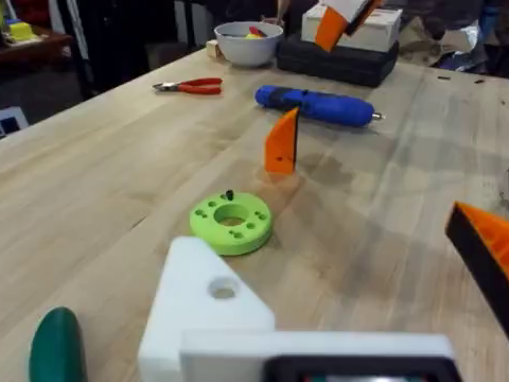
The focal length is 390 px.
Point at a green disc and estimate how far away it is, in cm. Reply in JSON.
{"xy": [230, 221], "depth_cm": 43.4}
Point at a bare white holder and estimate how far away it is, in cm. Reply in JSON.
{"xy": [205, 308], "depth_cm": 12.7}
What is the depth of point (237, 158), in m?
0.551
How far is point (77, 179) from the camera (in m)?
0.503
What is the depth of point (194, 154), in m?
0.561
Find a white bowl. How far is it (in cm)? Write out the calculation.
Position in the image: (248, 42)
Opposite edges: (218, 44), (276, 44)
Size in pixels = 276 - 218 = 58 px
Real size ≈ 12.3 cm
Depth = focal length × real size / size in pixels = 390 × 12.3 / 58 = 82.7 cm
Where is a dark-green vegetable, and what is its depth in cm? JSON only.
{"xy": [56, 345], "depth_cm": 28.0}
